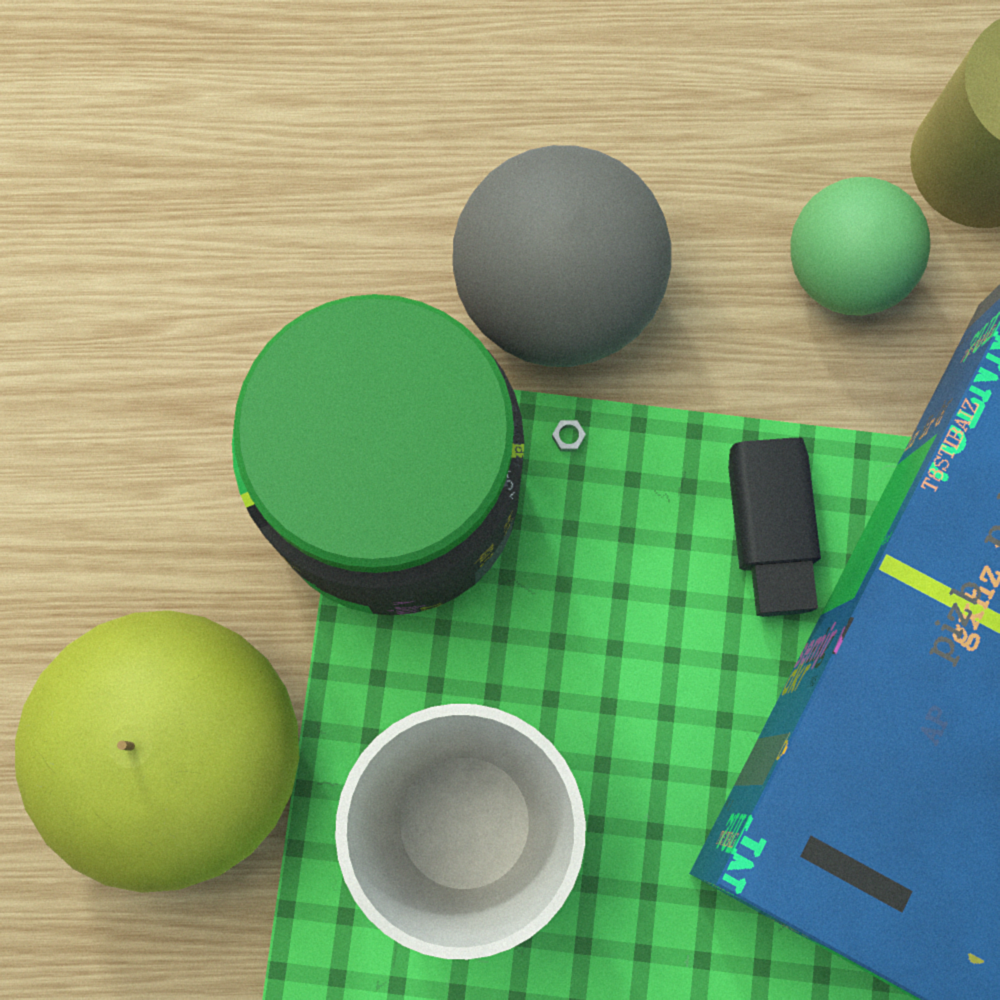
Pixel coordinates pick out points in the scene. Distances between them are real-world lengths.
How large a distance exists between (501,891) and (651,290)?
19.1cm

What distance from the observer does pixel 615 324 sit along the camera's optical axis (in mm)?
474

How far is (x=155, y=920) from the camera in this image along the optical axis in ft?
1.604

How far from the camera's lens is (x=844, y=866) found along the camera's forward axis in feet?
1.424

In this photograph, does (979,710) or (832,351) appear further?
(832,351)

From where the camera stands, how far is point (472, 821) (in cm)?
48.9

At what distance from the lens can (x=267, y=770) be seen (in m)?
0.440

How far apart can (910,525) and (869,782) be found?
0.251 feet

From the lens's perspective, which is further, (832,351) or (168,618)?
(832,351)

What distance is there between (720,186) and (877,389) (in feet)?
0.295

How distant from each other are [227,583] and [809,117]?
0.261 meters

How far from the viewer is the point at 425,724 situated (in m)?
0.422

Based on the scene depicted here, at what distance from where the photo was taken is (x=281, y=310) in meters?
0.527

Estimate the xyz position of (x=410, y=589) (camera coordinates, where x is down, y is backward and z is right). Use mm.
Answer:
(26, -442, -26)

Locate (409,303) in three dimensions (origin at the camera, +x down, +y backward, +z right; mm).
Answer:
(-55, -426, -25)

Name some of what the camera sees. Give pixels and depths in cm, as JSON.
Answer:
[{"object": "ball", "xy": [561, 256], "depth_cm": 45.9}, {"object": "nut", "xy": [568, 425], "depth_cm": 51.4}]

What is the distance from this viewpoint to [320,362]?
0.422 meters

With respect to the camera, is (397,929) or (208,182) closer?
(397,929)
